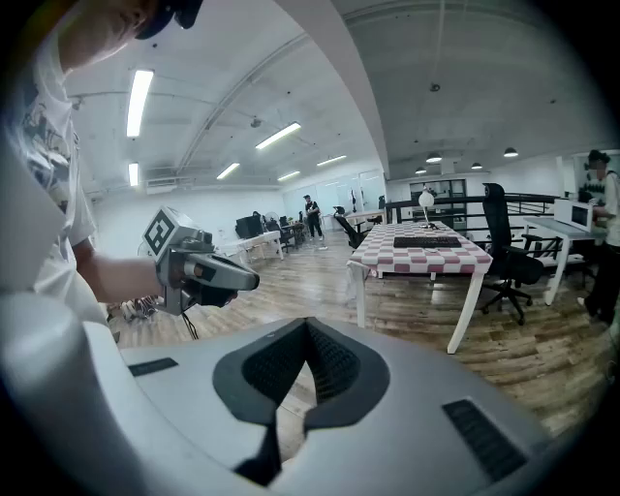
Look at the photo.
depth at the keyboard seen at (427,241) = 0.80 m.
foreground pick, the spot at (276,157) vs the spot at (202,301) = The spot at (202,301).
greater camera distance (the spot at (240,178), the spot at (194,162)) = The spot at (240,178).
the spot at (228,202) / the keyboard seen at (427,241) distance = 6.10 m.
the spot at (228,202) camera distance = 5.17 m.
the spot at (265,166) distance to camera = 5.74 m.
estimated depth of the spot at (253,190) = 5.94 m.
